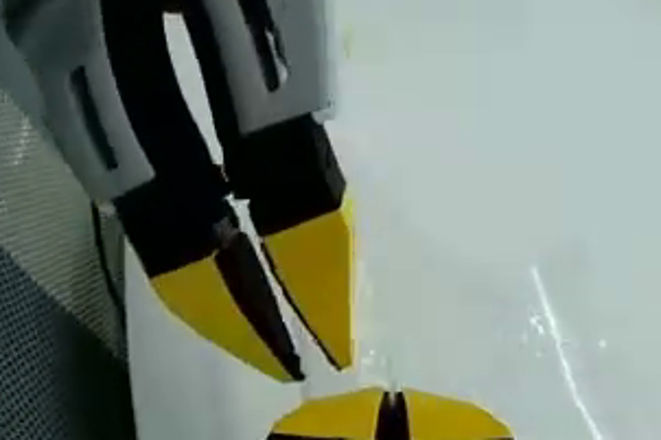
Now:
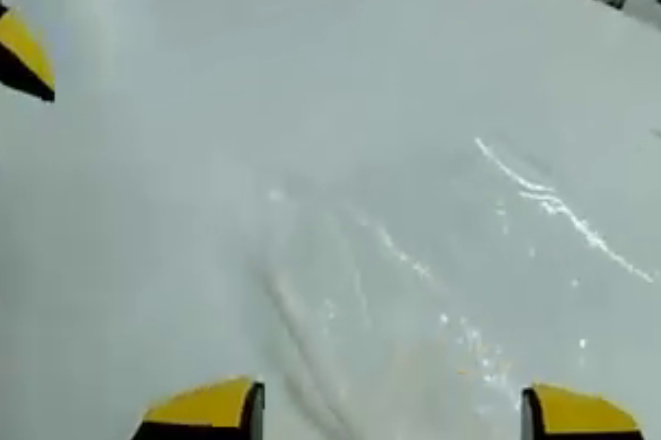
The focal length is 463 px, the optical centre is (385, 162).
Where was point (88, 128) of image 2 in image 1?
hidden
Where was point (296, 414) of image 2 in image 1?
hidden
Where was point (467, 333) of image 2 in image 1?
[548, 385]
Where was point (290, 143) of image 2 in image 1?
[439, 168]
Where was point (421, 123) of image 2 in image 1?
[559, 171]
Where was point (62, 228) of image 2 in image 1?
hidden
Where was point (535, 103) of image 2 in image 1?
out of view
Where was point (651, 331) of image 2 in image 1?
out of view
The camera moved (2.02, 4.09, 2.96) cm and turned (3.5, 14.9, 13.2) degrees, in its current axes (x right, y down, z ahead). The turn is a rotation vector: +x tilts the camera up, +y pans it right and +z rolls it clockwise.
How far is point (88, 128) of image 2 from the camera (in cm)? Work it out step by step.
In image 1: hidden, so can't triangulate
Depth by eye ~ 30.3 cm
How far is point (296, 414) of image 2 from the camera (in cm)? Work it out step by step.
In image 1: hidden, so can't triangulate
Depth by eye ~ 17.1 cm
